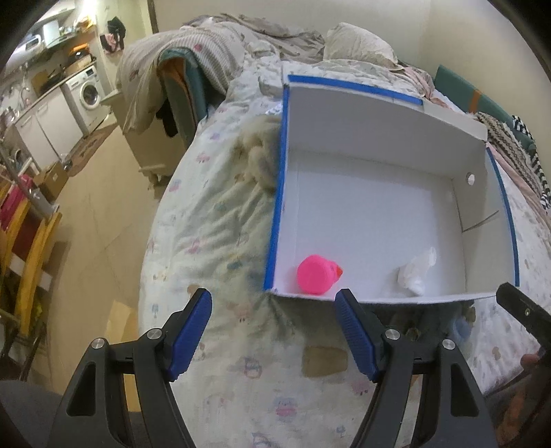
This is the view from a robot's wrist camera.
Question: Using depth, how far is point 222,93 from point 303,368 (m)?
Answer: 0.619

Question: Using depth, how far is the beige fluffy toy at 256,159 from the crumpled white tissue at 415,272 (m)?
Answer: 0.270

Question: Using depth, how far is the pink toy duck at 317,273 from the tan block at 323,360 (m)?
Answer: 0.101

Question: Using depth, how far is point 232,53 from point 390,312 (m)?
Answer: 0.775

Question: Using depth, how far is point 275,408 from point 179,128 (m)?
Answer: 0.634

